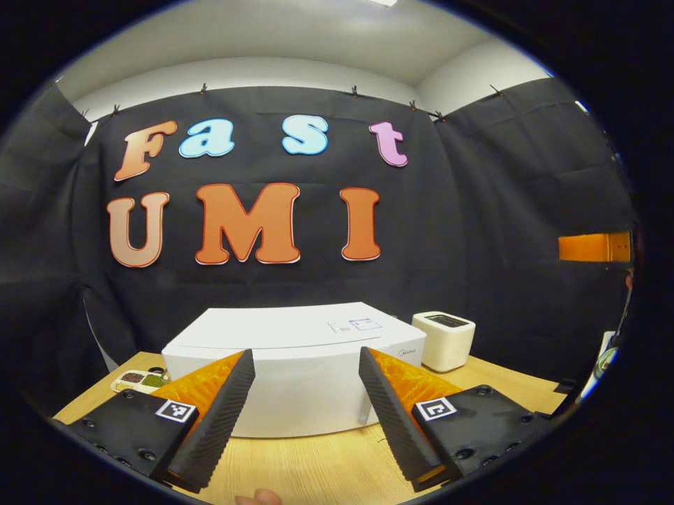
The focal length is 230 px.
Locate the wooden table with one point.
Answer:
[309,470]

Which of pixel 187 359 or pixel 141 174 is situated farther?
pixel 141 174

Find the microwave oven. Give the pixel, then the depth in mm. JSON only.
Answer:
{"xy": [295, 372], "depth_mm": 266}

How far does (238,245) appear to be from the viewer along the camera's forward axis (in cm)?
68.6

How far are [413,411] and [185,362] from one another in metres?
0.30

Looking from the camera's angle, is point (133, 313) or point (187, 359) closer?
point (187, 359)

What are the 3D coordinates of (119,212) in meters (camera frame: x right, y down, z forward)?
(-0.856, -0.194, 0.570)

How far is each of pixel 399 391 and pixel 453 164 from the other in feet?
4.24

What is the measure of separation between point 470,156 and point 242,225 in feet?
3.83

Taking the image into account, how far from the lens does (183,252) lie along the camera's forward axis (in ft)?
2.10

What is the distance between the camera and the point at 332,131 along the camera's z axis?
0.82 metres

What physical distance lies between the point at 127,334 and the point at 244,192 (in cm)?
88.9

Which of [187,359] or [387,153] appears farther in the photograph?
[387,153]

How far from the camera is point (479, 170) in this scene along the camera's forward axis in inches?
35.48

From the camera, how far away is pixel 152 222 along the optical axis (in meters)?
0.61

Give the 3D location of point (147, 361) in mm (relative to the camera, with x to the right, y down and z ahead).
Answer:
(-634, 439, 479)

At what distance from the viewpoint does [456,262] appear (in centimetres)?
94.7

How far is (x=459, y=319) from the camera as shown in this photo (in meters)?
0.59

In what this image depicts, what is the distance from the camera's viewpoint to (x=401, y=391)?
89mm
